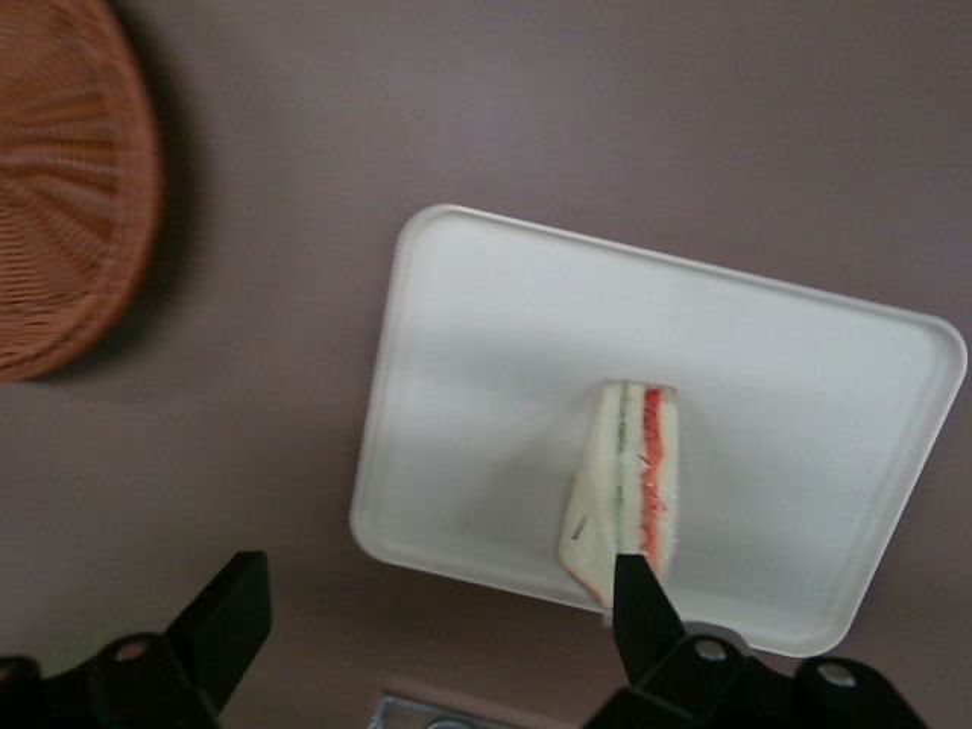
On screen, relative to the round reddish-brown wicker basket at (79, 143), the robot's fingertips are lower.
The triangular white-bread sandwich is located 23cm from the end effector's fingertips.
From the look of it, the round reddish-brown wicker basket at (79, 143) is 38cm from the camera.
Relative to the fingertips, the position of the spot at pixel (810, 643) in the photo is lower.
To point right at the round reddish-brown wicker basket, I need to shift 25cm to the left and 16cm up.
